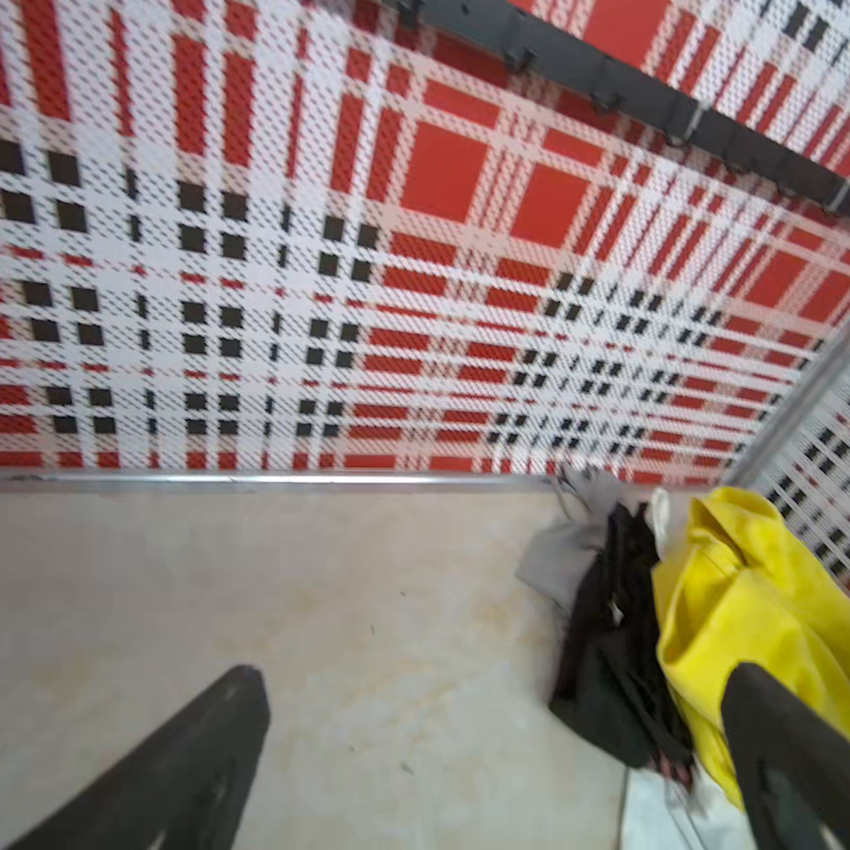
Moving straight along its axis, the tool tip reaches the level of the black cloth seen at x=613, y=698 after 0.202m.
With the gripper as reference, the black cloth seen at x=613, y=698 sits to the right.
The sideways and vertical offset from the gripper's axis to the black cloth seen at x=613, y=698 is 0.107m to the right and 0.293m down.
